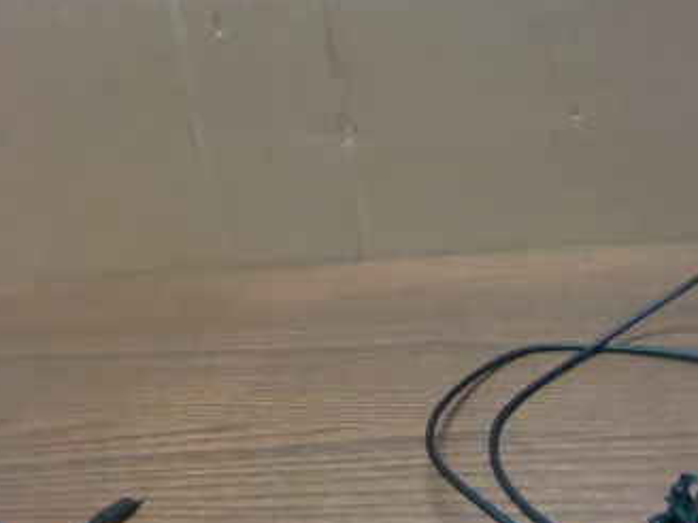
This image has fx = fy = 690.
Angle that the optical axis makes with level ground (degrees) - 23 deg
